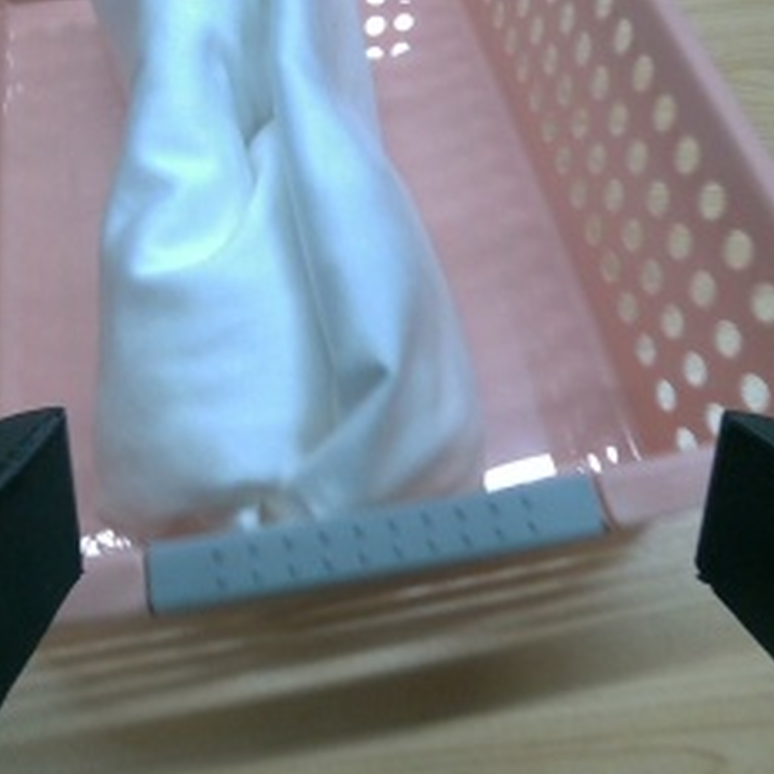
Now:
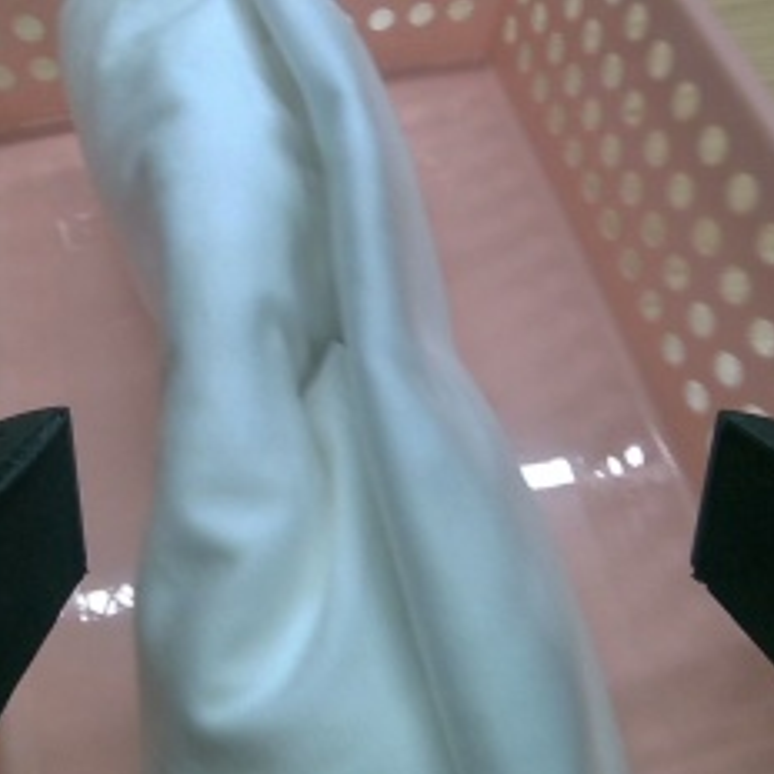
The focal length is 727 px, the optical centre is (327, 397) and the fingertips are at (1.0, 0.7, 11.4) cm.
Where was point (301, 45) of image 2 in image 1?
out of view
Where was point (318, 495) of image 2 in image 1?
[246, 180]
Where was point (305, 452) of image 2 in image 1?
[238, 152]
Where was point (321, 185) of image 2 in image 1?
out of view
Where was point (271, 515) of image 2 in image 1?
[204, 166]
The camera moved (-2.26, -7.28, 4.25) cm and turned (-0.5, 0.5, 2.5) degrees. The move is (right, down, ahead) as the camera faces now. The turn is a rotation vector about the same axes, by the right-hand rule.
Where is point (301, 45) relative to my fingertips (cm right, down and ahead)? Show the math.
In image 1: out of view, so can't triangulate
Depth: about 15.6 cm
Right of the camera = (x - centre x) * depth / focal length = (301 - 327) * 15.6 / 727 = -0.6 cm
Down from the camera = (y - centre y) * depth / focal length = (45 - 397) * 15.6 / 727 = -7.6 cm
From the fingertips = (right, down, depth) - fingertips = (-0.6, -7.6, 15.6) - (1.0, 0.7, 11.4) = (-1.6, -8.3, 4.2) cm
Between the fingers? no
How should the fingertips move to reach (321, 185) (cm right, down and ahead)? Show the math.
In image 1: out of view, so can't triangulate
Depth: about 15.3 cm
Right of the camera = (x - centre x) * depth / focal length = (321 - 327) * 15.3 / 727 = -0.1 cm
Down from the camera = (y - centre y) * depth / focal length = (185 - 397) * 15.3 / 727 = -4.5 cm
From the fingertips = (right, down, depth) - fingertips = (-0.1, -4.5, 15.3) - (1.0, 0.7, 11.4) = (-1.1, -5.2, 3.9) cm
Between the fingers? no
